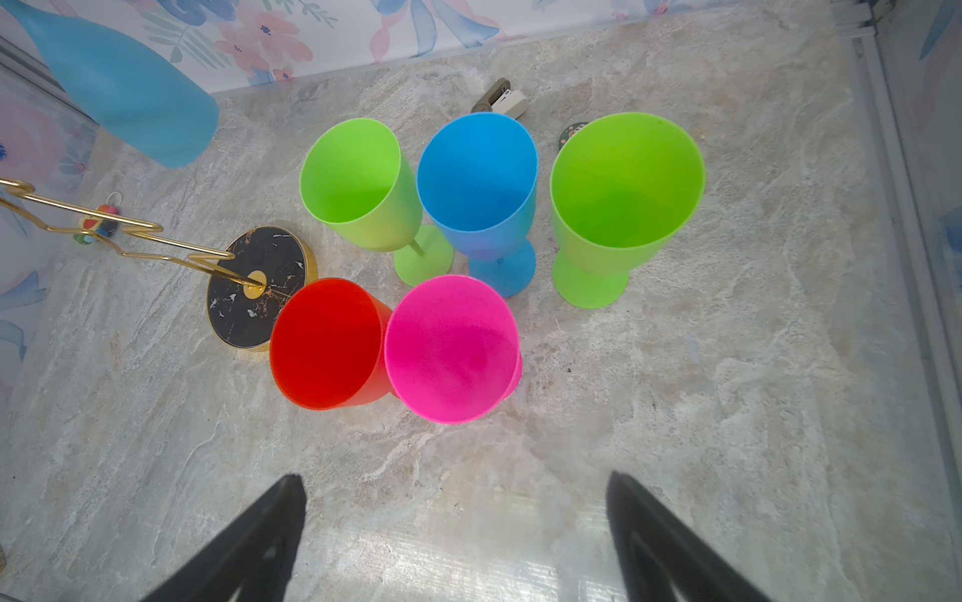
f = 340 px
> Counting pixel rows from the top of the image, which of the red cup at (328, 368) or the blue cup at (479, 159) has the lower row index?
the blue cup
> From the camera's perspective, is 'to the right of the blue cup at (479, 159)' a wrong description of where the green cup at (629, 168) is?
no
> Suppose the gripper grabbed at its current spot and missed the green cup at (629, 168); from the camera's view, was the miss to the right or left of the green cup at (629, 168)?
left
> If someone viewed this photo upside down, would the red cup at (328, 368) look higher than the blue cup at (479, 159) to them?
yes
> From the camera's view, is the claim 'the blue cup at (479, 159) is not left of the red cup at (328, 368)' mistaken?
no
